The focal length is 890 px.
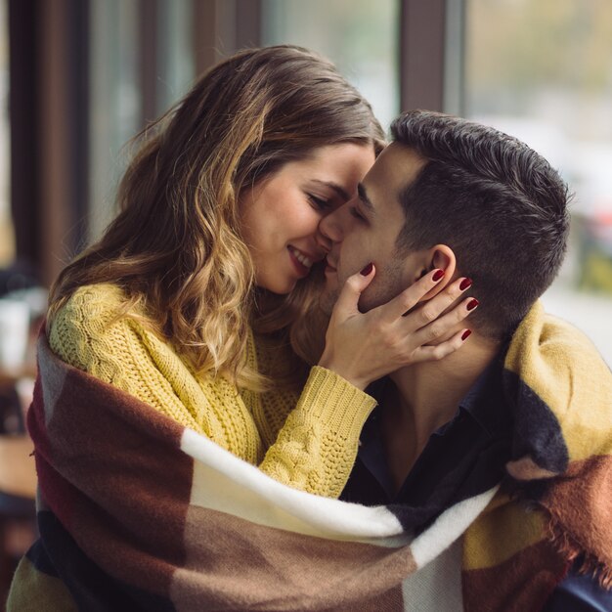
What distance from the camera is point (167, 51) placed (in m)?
4.04

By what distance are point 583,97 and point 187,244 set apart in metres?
1.09

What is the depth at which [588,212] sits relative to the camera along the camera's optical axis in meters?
2.03

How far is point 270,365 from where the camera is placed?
4.95 ft

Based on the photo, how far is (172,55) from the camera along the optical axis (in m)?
4.04

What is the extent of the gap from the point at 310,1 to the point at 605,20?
1.33 m

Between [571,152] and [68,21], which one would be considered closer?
[571,152]

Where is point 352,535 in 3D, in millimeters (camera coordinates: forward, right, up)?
(1105, 58, -286)

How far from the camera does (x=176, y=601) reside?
112 cm

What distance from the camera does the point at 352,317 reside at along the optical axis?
132 centimetres

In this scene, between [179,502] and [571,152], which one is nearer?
[179,502]

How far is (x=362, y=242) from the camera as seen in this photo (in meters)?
1.31

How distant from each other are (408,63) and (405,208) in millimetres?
993

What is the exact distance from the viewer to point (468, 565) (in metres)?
1.08

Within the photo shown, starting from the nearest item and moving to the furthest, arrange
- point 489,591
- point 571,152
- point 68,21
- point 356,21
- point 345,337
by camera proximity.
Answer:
point 489,591, point 345,337, point 571,152, point 356,21, point 68,21

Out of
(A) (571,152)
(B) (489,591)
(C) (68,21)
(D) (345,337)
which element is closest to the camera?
(B) (489,591)

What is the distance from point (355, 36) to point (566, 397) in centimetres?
192

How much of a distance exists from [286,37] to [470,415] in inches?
87.2

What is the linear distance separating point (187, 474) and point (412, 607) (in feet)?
1.07

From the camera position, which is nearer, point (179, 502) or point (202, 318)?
point (179, 502)

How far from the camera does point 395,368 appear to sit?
50.1 inches

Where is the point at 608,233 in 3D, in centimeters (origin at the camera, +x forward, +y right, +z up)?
(202, 69, 17)

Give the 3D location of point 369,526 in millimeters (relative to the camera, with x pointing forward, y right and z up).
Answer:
(1098, 78, -273)
